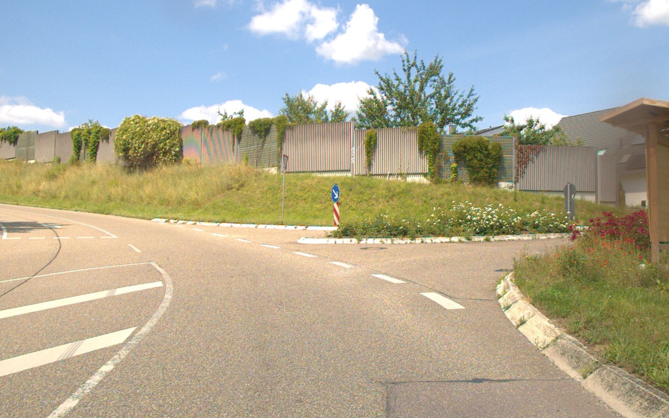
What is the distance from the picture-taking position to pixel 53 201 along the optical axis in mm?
57361

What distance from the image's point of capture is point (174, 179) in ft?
155

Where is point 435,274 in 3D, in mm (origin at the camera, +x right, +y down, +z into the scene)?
(1985, 1234, 12824)

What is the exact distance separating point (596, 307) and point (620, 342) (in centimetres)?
159

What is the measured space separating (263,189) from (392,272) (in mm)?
26443

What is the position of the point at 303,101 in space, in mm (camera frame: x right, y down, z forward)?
(-2418, -7968, 50473)

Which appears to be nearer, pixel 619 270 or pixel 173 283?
pixel 619 270

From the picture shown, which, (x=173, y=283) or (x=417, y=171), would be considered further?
(x=417, y=171)

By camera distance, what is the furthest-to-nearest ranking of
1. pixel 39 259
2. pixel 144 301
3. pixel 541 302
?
pixel 39 259 → pixel 144 301 → pixel 541 302

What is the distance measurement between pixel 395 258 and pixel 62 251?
974 centimetres

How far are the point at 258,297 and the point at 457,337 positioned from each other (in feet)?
13.0

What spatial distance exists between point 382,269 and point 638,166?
45.4 meters

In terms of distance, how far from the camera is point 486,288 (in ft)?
34.0

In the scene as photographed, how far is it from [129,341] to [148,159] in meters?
47.3

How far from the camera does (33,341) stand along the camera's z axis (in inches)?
281

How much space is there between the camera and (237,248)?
19817 mm

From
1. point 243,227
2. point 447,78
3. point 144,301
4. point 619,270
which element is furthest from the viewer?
point 447,78

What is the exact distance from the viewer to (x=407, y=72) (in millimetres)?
44932

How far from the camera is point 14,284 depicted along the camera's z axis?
11952 millimetres

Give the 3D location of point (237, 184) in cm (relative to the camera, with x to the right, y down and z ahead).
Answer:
(-610, -148, 4095)

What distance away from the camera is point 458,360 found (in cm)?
609

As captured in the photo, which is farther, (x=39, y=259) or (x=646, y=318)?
(x=39, y=259)

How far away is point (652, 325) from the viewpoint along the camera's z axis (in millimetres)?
6146
